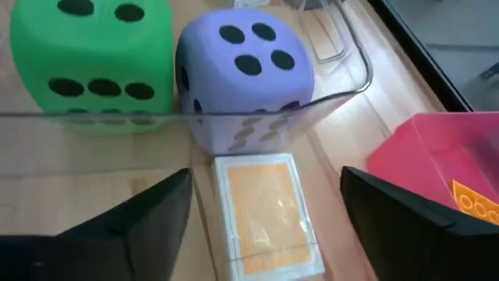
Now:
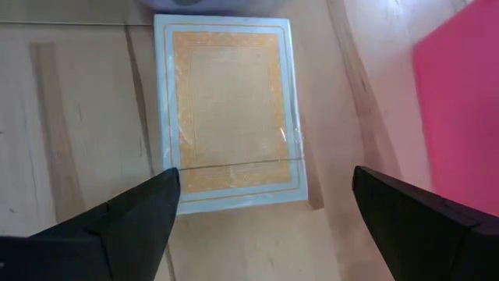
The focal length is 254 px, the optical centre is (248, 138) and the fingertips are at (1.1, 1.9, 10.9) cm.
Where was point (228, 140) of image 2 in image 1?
[267, 233]
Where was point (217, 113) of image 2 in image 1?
[259, 216]
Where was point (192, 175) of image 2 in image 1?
[248, 261]
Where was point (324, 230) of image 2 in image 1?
out of view
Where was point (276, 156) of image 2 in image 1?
[299, 242]
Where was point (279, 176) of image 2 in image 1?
[303, 257]
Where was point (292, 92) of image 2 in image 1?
[302, 198]
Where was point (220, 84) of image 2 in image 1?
[259, 198]
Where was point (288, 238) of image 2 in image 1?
out of view
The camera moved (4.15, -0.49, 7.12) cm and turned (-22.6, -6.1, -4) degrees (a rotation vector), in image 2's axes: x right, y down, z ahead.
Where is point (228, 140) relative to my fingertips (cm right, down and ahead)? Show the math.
In image 1: (267, 233)
Lens distortion: small
Without the rotation = (267, 233) rotated by (22.6, 6.1, 4) degrees = (290, 131)
Disparity in x = 290 - 228 = 62 px
Pixels from centre = 290 - 248 = 42 px
Depth = (focal length × move right - pixels from centre × move ahead) / disparity = (254 × 4.15 - 42 × 7.12) / 62 = (1054.1 - 299.04) / 62 = 755.06 / 62 = 12.2 cm
Right of the camera = (x - centre x) × depth / focal length = (228 - 248) × 12.2 / 254 = -1.0 cm
Down from the camera = (y - centre y) × depth / focal length = (140 - 138) × 12.2 / 254 = 0.1 cm
Offset = (right, down, depth) - fingertips = (-1.0, 0.1, 12.2) - (1.1, 1.9, 10.9) = (-2.1, -1.8, 1.3) cm
If I closed now, would that point be between the fingertips? no
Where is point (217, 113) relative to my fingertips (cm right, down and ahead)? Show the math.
In image 1: (259, 216)
Lens distortion: small
Without the rotation = (259, 216) rotated by (22.6, 6.1, 4) degrees = (284, 115)
Disparity in x = 284 - 217 = 67 px
Pixels from centre = 284 - 248 = 36 px
Depth = (focal length × move right - pixels from centre × move ahead) / disparity = (254 × 4.15 - 36 × 7.12) / 67 = (1054.1 - 256.32) / 67 = 797.78 / 67 = 11.9 cm
Right of the camera = (x - centre x) × depth / focal length = (217 - 248) × 11.9 / 254 = -1.5 cm
Down from the camera = (y - centre y) × depth / focal length = (113 - 138) × 11.9 / 254 = -1.2 cm
Offset = (right, down, depth) - fingertips = (-1.5, -1.2, 11.9) - (1.1, 1.9, 10.9) = (-2.6, -3.1, 1.0) cm
If I closed now, would that point be between the fingertips? no
